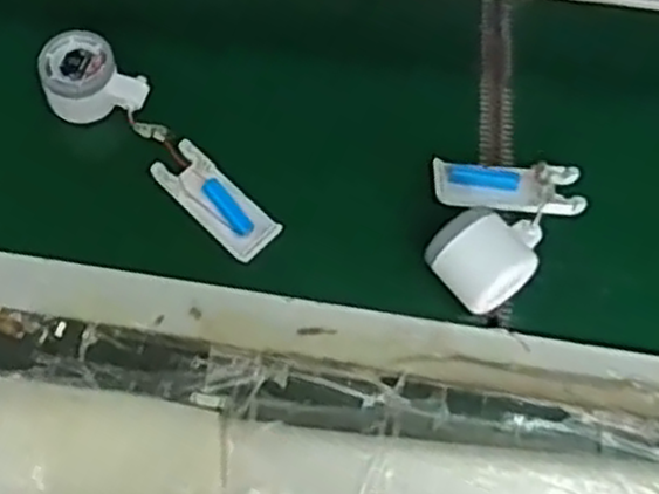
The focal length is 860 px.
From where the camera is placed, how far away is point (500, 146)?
2.271 feet

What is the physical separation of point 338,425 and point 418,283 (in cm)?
11.3

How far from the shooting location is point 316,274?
2.070ft

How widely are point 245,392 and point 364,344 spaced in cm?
8.9

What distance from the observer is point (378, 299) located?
627mm

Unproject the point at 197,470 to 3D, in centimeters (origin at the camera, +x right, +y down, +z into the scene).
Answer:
(-8.7, 13.9, 56.6)

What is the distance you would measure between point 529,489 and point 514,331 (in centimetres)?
10.3

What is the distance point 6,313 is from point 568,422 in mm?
386

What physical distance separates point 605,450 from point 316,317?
199 mm

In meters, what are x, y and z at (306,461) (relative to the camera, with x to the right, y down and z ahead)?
(-0.019, 0.135, 0.583)

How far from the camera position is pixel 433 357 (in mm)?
620

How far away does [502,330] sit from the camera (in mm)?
637

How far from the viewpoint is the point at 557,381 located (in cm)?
62.3

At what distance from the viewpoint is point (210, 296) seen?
2.017 feet

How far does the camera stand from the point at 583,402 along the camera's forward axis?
0.618 meters

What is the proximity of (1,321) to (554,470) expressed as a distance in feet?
1.242

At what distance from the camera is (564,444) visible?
23.86 inches

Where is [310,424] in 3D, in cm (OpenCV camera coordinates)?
(-1.6, 11.4, 59.4)
